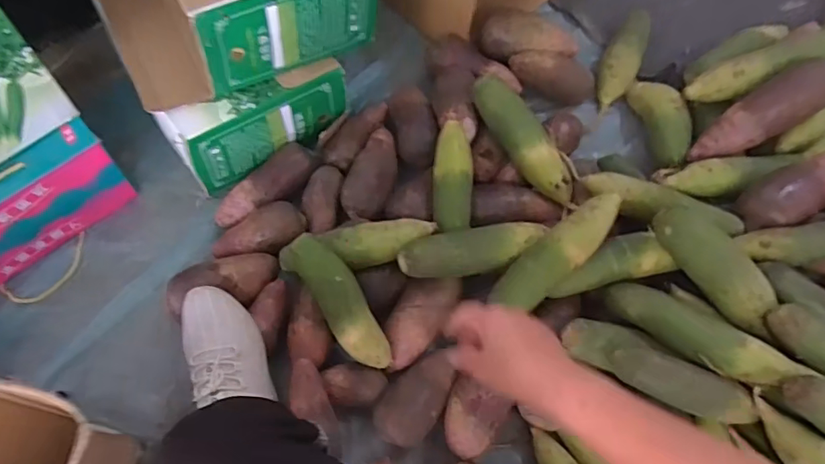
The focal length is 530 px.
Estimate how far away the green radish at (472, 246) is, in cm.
69.7
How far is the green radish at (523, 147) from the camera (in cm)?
75.2
